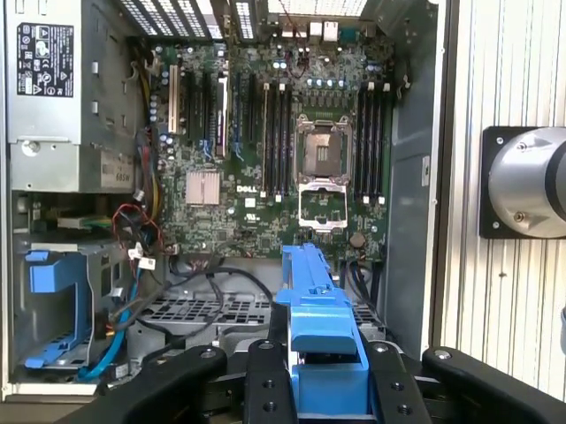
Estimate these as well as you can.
Along the viewing direction, how far away is the motherboard at (292, 150)?
I'd say 0.467 m.
Check if the point at (227, 136) is closer to camera than the point at (540, 382). True or false?
True.
What's the range from the camera to the point at (151, 106)?
Its depth is about 0.456 m.
distance the motherboard at (292, 150) and the point at (149, 315)
Straight line: 0.275 m.
the camera and the point at (149, 315) more than 0.7 m apart? True or false?
False.
Distance, the point at (151, 106) to the point at (187, 121)?
Best guess: 0.049 m.
If I'm looking through this camera, how far away is the point at (325, 173)?
0.470 m from the camera.
Please compute the straight-line distance between the point at (227, 136) and the point at (540, 382).
That's roughly 0.582 m.
